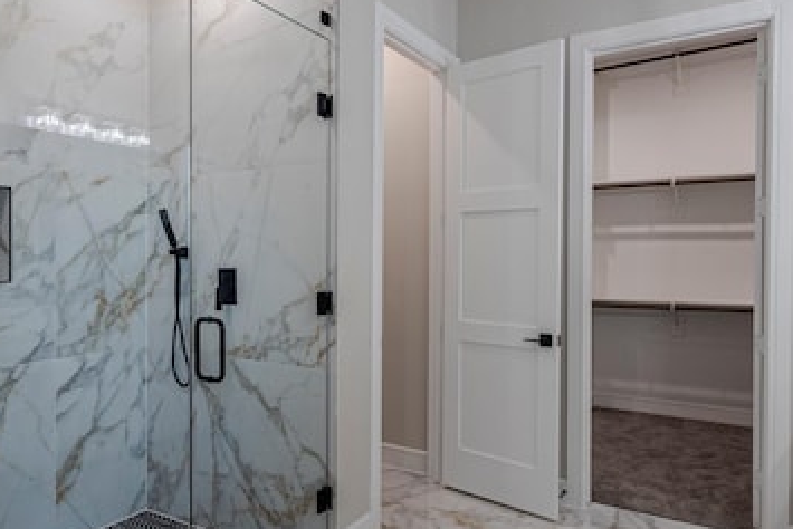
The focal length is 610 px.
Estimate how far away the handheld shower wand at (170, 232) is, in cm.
301.4
